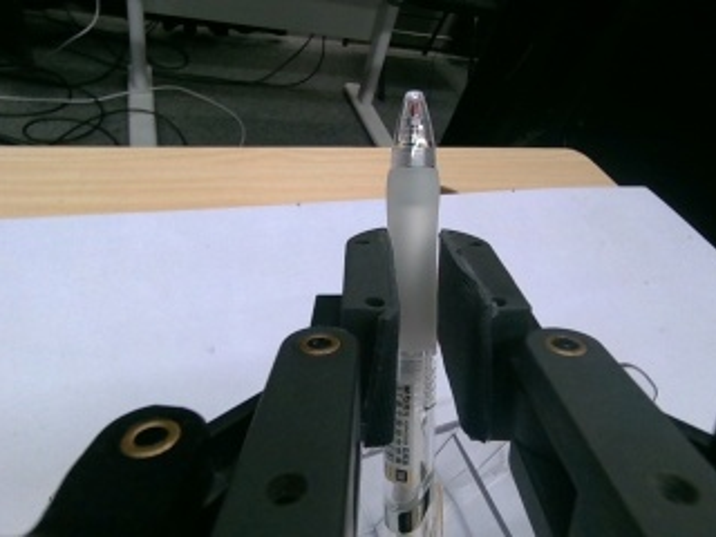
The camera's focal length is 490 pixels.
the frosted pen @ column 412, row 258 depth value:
10 centimetres.
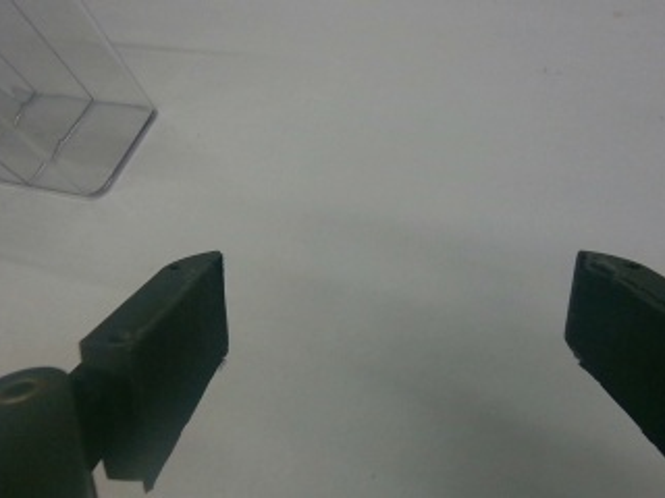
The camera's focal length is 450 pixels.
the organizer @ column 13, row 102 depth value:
18 centimetres.
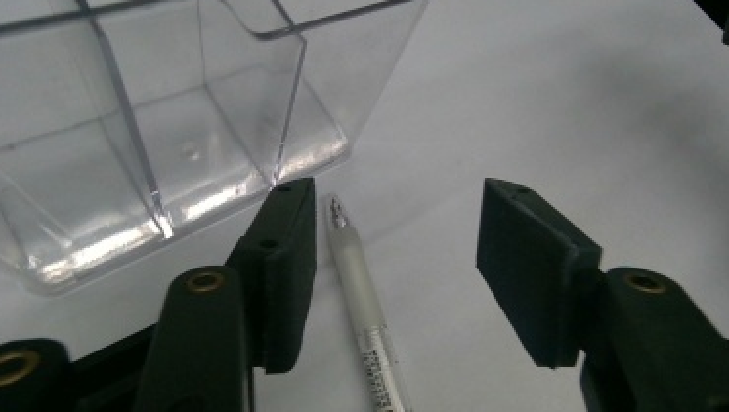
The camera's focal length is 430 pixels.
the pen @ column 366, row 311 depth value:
15 centimetres.
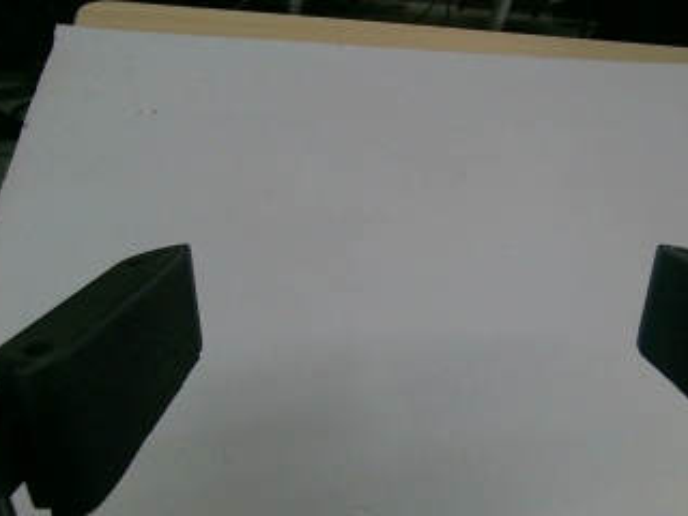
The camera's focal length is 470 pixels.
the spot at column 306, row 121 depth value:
31 centimetres.
